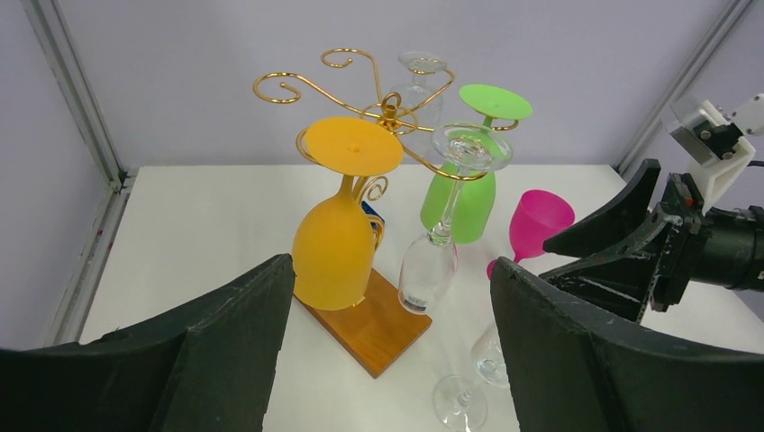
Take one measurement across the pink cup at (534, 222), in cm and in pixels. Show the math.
Real size ≈ 10.4 cm
Endpoints: (511, 246), (559, 197)
Size in pixels = √((559 - 511)² + (246 - 197)²) = 69 px
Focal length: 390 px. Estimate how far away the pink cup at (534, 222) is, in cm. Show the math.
Depth = focal length · real size / size in pixels = 390 · 10.4 / 69 = 58.8 cm
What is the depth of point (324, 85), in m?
0.72
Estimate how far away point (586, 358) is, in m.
0.07
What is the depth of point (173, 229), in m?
0.64
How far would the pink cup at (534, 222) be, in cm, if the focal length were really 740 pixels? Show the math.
Depth = focal length · real size / size in pixels = 740 · 10.4 / 69 = 111.5 cm
